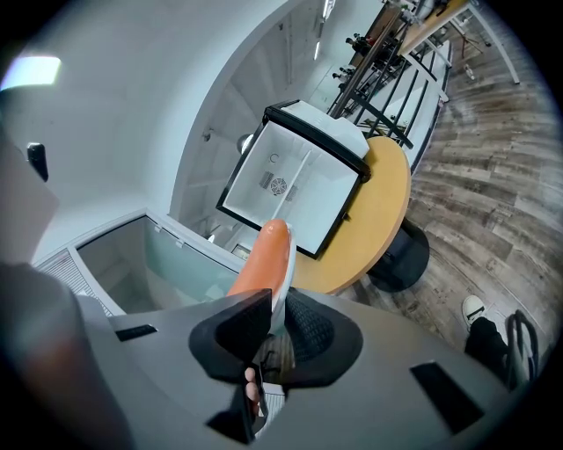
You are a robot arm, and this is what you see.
Seen from the camera, the surface at column 266, row 292 lies at a depth of 0.099 metres.
The image puts the surface at column 217, row 306 at a depth of 0.069 metres.
The depth of the surface at column 359, row 286 is 0.934 metres.
